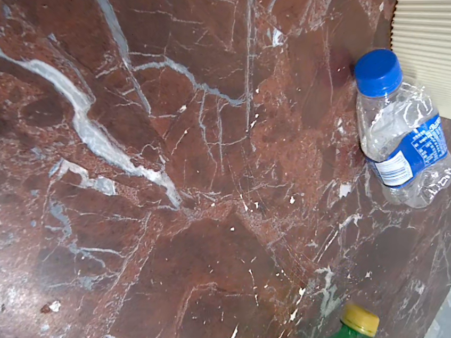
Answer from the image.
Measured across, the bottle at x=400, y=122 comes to 6.6 centimeters.
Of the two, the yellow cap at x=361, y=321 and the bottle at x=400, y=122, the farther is the yellow cap.
